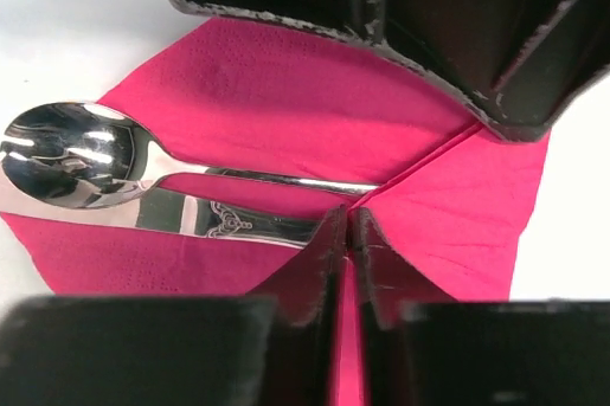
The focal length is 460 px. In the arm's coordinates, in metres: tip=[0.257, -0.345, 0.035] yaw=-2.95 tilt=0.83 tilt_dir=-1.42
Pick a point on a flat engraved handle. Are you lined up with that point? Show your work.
Flat engraved handle: pixel (225, 219)
Spot straight below the gripper: (346, 209)
Gap right in the image ≈ -0.044 m
Gap up in the image ≈ -0.003 m
Image right, in the arm's axes = (cos(yaw), sin(yaw)) = (cos(-2.95), sin(-2.95)) = (-0.982, -0.190)
Image up, in the arm's axes = (-sin(yaw), cos(yaw)) = (0.190, -0.982)
Move = gap right × image right + gap up × image up = -0.044 × (-0.982, -0.190) + (-0.003) × (0.190, -0.982) = (0.043, 0.011) m
Target = tip + move = (0.257, -0.345) + (0.043, 0.011) = (0.300, -0.334) m
Distance to move = √(0.043² + 0.011²) = 0.044 m
Lined up (within 0.02 m)? 0.044 ≥ 0.02, so no
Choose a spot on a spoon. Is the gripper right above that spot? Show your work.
Spoon: pixel (65, 152)
Spot straight below the gripper: (346, 209)
Gap right in the image ≈ -0.094 m
Gap up in the image ≈ 0.023 m
Image right, in the arm's axes = (cos(yaw), sin(yaw)) = (cos(-2.95), sin(-2.95)) = (-0.982, -0.190)
Image up, in the arm's axes = (-sin(yaw), cos(yaw)) = (0.190, -0.982)
Move = gap right × image right + gap up × image up = -0.094 × (-0.982, -0.190) + 0.023 × (0.190, -0.982) = (0.097, -0.005) m
Target = tip + move = (0.257, -0.345) + (0.097, -0.005) = (0.354, -0.350) m
Distance to move = √(0.097² + (-0.005)²) = 0.097 m
Lined up (within 0.02 m)? 0.097 ≥ 0.02, so no
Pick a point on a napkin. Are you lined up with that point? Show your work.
Napkin: pixel (267, 102)
Spot straight below the gripper: (346, 209)
Gap right in the image ≈ -0.028 m
Gap up in the image ≈ 0.040 m
Image right, in the arm's axes = (cos(yaw), sin(yaw)) = (cos(-2.95), sin(-2.95)) = (-0.982, -0.190)
Image up, in the arm's axes = (-sin(yaw), cos(yaw)) = (0.190, -0.982)
Move = gap right × image right + gap up × image up = -0.028 × (-0.982, -0.190) + 0.040 × (0.190, -0.982) = (0.035, -0.034) m
Target = tip + move = (0.257, -0.345) + (0.035, -0.034) = (0.292, -0.379) m
Distance to move = √(0.035² + (-0.034)²) = 0.049 m
Lined up (within 0.02 m)? 0.049 ≥ 0.02, so no
